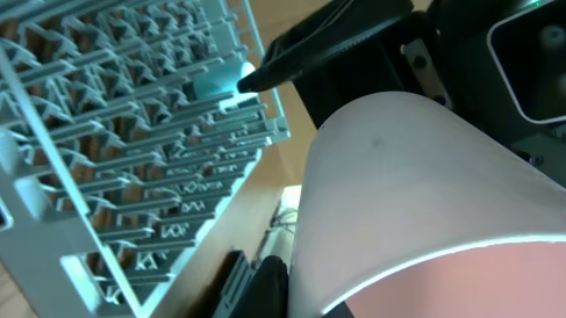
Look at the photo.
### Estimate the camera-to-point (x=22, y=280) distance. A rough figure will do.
0.32 m

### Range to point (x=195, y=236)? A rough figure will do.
0.43 m

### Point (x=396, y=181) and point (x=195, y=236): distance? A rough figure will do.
0.38 m

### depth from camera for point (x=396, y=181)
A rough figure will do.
0.08 m

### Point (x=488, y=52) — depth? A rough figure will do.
0.15 m

